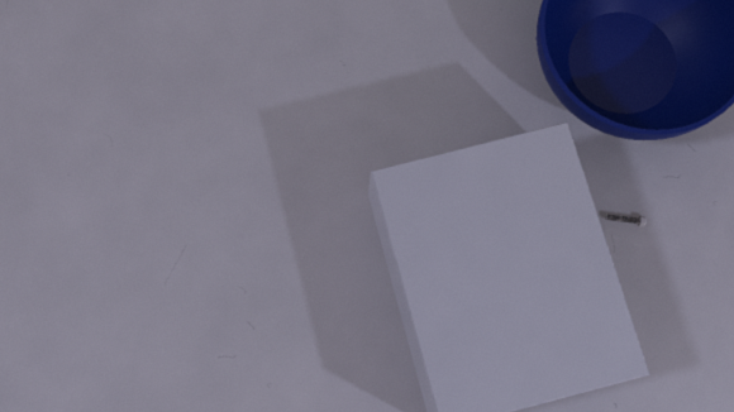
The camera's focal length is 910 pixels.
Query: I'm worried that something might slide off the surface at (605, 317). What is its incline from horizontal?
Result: 0°.
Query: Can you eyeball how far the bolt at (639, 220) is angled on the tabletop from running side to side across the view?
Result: 7°.
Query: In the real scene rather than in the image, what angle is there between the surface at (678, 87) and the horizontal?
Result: 39°.
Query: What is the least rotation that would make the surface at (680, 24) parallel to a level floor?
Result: 44°.
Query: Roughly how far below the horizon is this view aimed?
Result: 78°.
